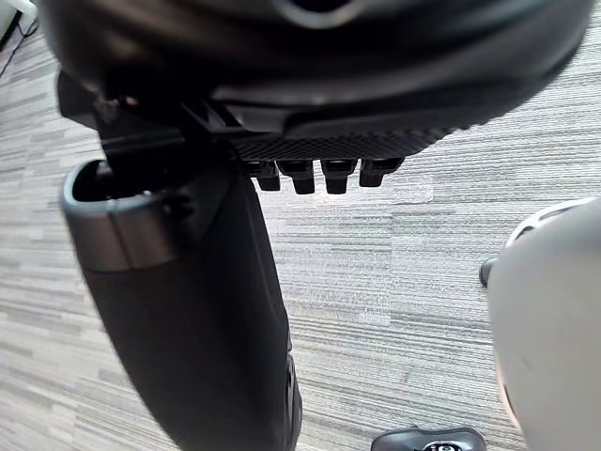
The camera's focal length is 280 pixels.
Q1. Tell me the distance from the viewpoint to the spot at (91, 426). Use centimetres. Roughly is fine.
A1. 79 centimetres

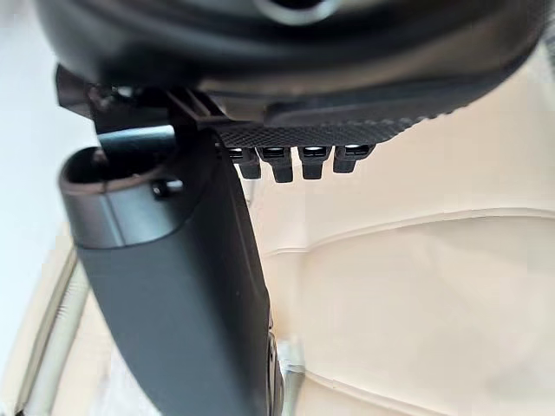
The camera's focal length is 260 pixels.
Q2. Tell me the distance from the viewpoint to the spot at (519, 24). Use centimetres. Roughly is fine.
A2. 4 centimetres

